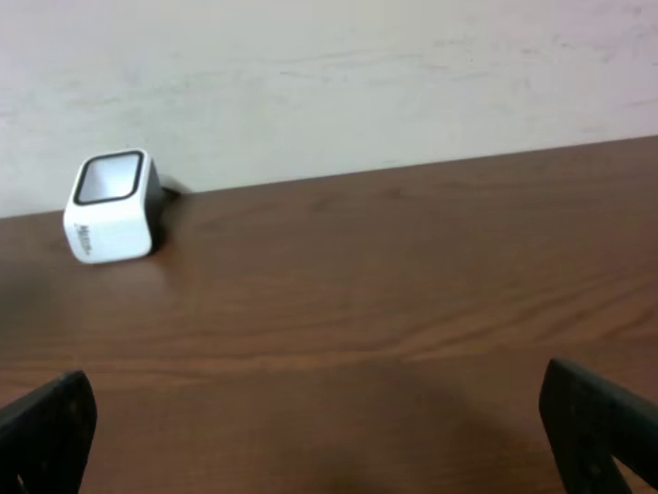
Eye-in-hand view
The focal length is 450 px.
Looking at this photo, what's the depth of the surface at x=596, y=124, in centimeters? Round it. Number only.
61
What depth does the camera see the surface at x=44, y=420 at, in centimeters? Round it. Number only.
8
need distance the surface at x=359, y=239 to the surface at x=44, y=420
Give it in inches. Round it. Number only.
16
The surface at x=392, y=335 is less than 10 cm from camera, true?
no
